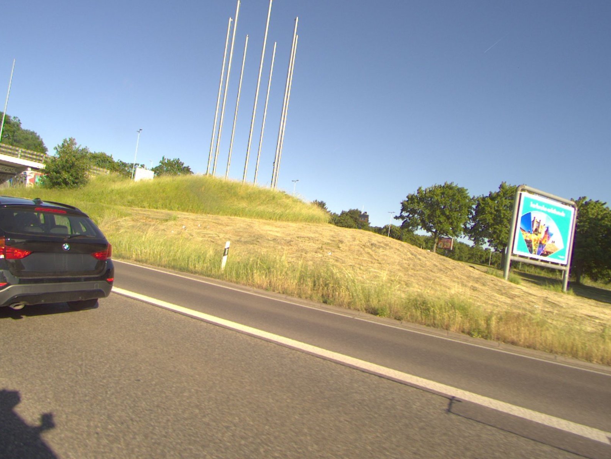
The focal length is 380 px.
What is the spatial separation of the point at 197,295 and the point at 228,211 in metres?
22.0

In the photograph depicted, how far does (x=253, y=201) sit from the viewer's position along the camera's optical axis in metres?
32.8

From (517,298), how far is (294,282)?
14.1 m

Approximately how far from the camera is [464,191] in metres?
64.9

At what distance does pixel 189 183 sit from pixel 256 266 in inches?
989

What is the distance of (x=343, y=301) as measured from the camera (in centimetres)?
971

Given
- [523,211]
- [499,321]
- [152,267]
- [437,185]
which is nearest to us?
[499,321]

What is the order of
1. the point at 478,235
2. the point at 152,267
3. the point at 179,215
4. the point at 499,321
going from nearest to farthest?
the point at 499,321 < the point at 152,267 < the point at 179,215 < the point at 478,235

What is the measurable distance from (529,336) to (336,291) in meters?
4.35

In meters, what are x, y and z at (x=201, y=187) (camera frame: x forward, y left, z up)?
(33.49, 9.32, 3.57)

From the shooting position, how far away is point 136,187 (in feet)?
110

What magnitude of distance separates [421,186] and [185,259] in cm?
6138

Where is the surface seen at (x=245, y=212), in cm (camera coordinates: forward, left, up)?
(3046, 493, 131)

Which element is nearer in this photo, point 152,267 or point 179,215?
point 152,267

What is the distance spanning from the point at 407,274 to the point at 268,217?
15.3 metres

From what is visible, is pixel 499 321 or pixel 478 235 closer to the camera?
pixel 499 321

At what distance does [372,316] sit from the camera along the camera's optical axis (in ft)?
29.9

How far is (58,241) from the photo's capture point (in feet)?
12.8

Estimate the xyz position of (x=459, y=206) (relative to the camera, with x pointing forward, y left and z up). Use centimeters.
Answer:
(6676, -2655, 374)

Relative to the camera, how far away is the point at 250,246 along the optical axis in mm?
19262

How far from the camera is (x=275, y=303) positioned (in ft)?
29.3

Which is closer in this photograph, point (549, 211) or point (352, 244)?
point (352, 244)

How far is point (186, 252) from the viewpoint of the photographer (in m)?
12.9
